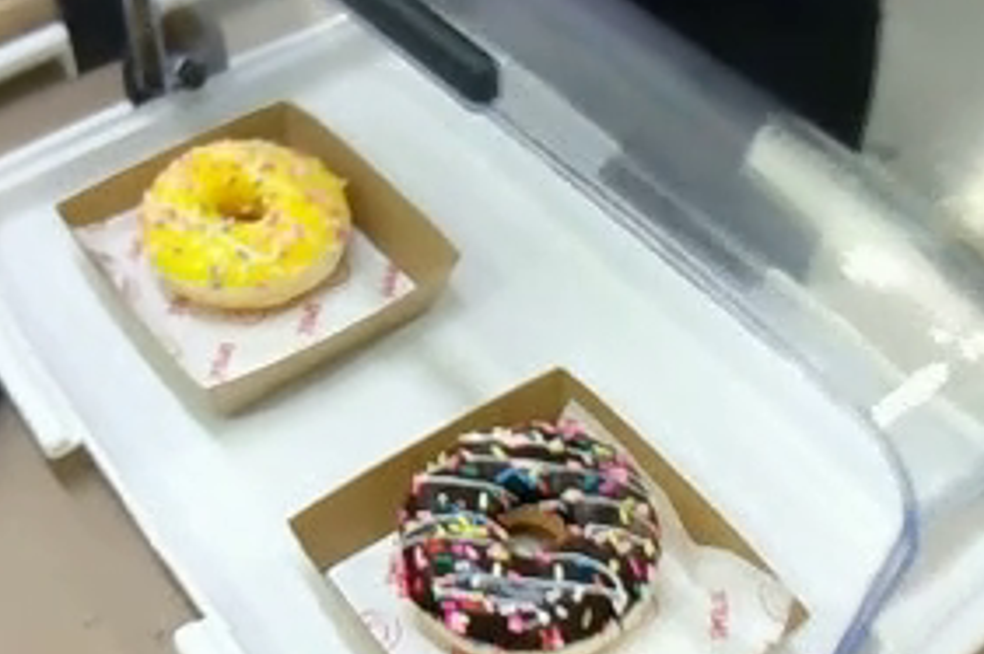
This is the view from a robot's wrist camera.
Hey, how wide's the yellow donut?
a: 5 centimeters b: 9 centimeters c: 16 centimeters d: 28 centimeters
b
